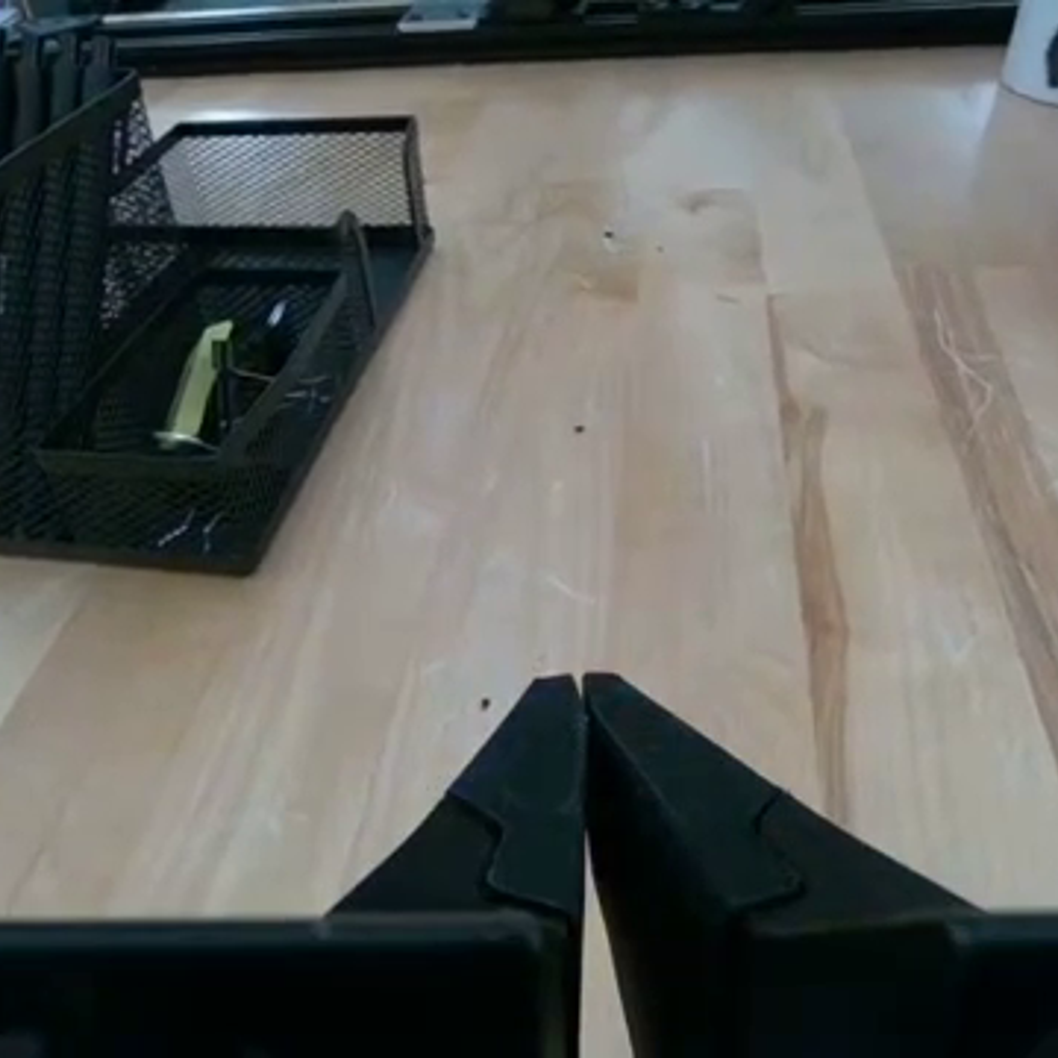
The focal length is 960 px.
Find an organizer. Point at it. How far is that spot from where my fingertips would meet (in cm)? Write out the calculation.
Where the fingertips would meet: pixel (569, 707), depth ≈ 11.0 cm
Organizer: pixel (7, 304), depth ≈ 23.5 cm
Ahead = object depth - fingertip depth = 23.5 - 11.0 = 12.5 cm
Right of the fingertips ≈ -12.8 cm
Down from the fingertips ≈ -7.8 cm
Distance = sqrt(ahead^2 + right^2 + down^2) = sqrt(12.5^2 + (-12.8)^2 + (-7.8)^2) = 19.5 cm
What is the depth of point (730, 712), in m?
0.204
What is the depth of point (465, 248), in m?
0.386
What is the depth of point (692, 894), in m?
0.065
